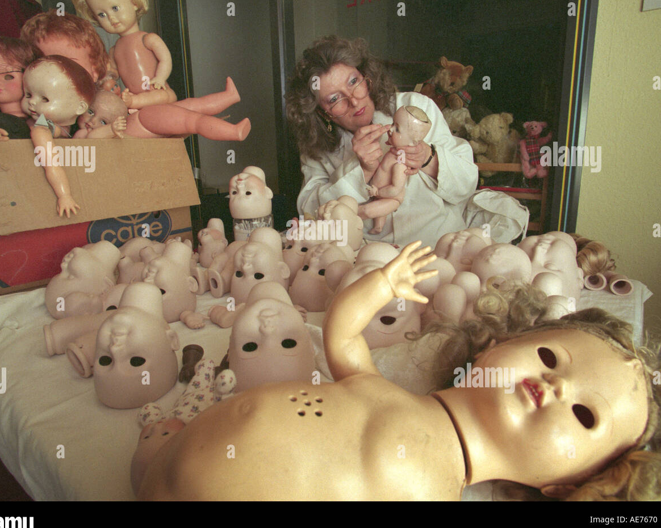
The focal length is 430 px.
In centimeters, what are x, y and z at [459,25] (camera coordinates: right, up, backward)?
(62, 115, -209)

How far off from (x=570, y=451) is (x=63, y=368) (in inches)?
40.1

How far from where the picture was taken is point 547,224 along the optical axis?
6.14 feet

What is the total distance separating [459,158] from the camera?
184 cm

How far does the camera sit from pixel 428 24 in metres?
2.12

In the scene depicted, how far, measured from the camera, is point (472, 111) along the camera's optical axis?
223cm

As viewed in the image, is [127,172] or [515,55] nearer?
[127,172]

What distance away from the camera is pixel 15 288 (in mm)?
1475

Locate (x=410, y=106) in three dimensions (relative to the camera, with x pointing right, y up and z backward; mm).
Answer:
(265, 525, -1442)

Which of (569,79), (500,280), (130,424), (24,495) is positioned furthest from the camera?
(569,79)

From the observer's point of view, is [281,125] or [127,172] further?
[281,125]

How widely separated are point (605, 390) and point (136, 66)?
6.55 ft

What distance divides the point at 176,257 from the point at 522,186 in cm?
158

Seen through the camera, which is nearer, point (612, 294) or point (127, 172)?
point (612, 294)

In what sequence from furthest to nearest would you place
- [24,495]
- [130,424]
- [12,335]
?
1. [24,495]
2. [12,335]
3. [130,424]

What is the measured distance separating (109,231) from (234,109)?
60.5 inches

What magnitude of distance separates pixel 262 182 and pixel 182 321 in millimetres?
677

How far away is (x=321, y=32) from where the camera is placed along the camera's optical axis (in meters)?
2.43

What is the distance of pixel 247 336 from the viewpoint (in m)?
0.82

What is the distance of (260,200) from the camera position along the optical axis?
1612 mm

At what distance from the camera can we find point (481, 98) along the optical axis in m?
2.19

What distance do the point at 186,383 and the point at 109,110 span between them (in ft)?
4.01

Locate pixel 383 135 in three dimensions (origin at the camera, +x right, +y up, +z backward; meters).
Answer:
(0.22, 0.55, -1.83)
